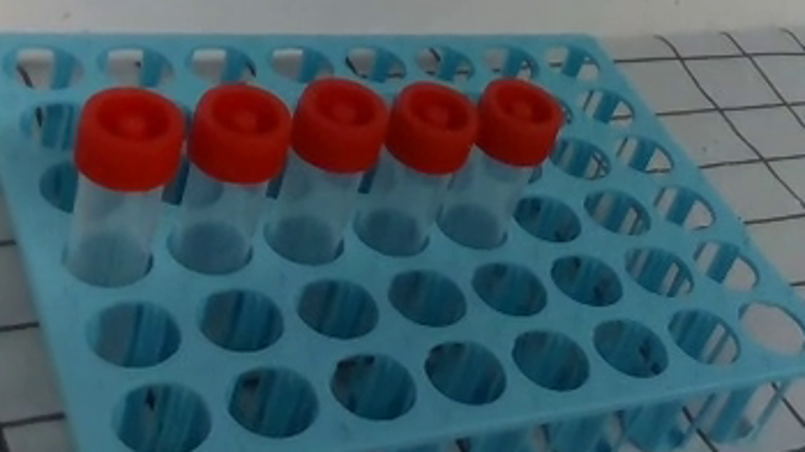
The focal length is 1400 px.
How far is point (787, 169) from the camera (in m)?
0.70
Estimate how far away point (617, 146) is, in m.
0.59
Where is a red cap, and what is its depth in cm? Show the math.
Location: (128, 141)
Opposite edges: (79, 132), (180, 147)
Size in pixels = √((180 - 79)² + (147 - 132)²) = 102 px
Actual size ≈ 2.8 cm
Depth = focal length × actual size / size in pixels = 1400 × 2.8 / 102 = 38.4 cm
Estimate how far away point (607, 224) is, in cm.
55.6
